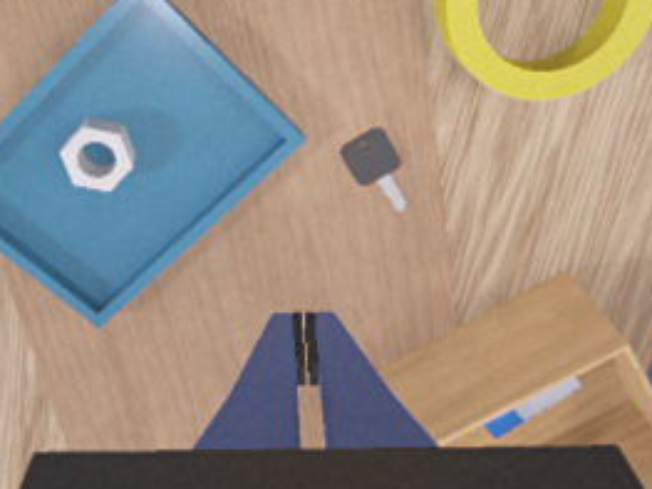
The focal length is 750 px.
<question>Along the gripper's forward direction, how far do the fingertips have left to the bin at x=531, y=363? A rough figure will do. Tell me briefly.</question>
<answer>19 cm forward.</answer>
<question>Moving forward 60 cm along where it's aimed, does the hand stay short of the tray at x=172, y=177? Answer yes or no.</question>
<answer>no</answer>
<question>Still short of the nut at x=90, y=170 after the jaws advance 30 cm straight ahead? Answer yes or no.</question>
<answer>no</answer>
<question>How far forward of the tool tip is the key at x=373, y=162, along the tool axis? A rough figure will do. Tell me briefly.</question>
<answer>About 24 cm.</answer>
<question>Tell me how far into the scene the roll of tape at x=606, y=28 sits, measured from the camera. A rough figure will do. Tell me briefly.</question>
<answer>Maybe 39 cm.</answer>
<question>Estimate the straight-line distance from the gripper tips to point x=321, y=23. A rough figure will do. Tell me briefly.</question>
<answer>It measures 24 cm.</answer>
